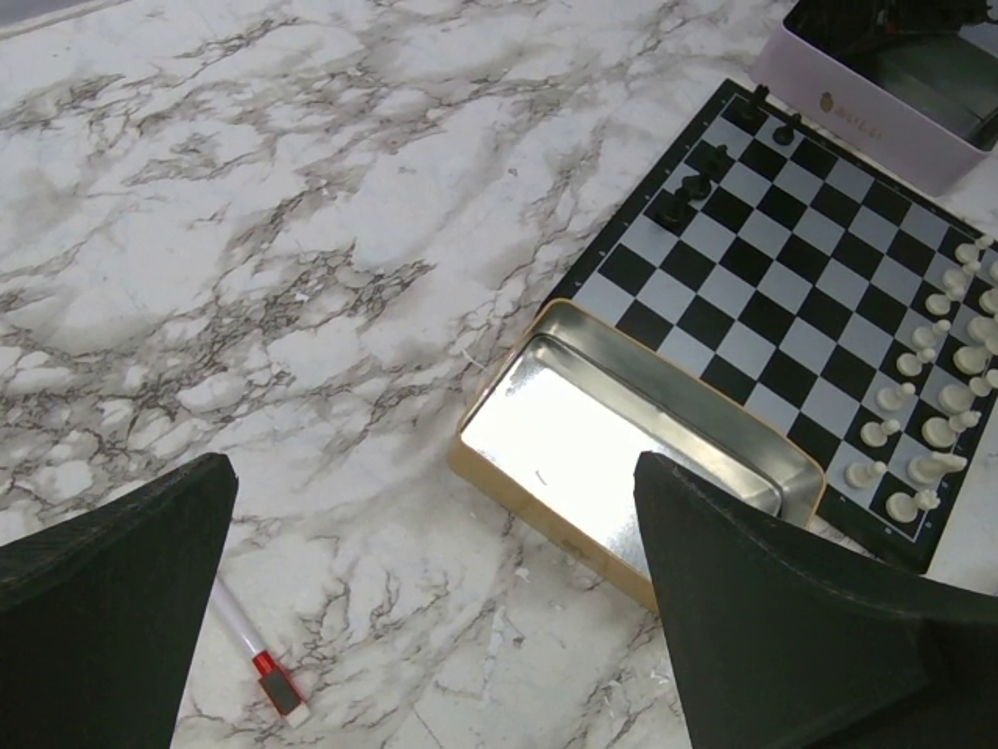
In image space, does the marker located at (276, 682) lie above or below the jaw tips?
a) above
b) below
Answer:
b) below
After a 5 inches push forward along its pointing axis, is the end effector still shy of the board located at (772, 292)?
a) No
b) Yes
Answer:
b) Yes
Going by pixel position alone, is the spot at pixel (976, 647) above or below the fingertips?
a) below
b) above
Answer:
a) below
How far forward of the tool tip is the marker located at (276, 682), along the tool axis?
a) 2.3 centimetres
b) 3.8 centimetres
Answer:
a) 2.3 centimetres
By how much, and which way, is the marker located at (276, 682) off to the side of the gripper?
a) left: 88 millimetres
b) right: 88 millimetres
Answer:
a) left: 88 millimetres
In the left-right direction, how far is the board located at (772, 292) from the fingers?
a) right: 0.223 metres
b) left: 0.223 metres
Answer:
a) right: 0.223 metres
